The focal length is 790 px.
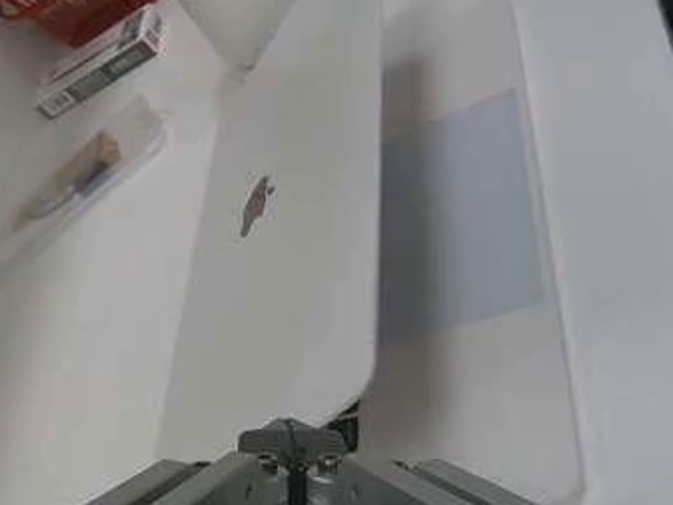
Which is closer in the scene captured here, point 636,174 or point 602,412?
point 602,412

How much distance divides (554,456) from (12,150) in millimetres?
643

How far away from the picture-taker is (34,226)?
626 mm

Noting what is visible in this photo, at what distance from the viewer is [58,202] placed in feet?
2.042

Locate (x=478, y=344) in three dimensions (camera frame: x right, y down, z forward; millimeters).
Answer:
(59, 39, 342)

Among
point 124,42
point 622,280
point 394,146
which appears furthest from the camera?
point 124,42

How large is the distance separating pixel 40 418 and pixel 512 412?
322 mm

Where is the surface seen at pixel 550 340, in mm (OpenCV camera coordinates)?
(85, 35, 326)

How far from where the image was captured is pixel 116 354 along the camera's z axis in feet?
1.611

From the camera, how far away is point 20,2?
75.5 centimetres

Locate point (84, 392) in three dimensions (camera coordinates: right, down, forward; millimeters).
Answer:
(-161, 90, 487)

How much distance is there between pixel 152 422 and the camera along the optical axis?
43.6 cm

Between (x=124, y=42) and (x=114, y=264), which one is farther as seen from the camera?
(x=124, y=42)

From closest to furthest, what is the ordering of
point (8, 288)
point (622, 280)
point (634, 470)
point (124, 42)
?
point (634, 470) < point (622, 280) < point (8, 288) < point (124, 42)

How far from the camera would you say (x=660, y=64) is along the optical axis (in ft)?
1.283

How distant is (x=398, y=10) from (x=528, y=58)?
12.5 centimetres

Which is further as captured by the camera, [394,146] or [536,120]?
[394,146]

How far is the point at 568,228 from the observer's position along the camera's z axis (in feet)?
1.200

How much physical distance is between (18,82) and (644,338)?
69.6cm

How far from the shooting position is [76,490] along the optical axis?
440mm

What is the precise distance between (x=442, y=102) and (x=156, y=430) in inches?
9.53

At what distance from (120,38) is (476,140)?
1.430ft

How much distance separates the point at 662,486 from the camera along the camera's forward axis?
283 mm
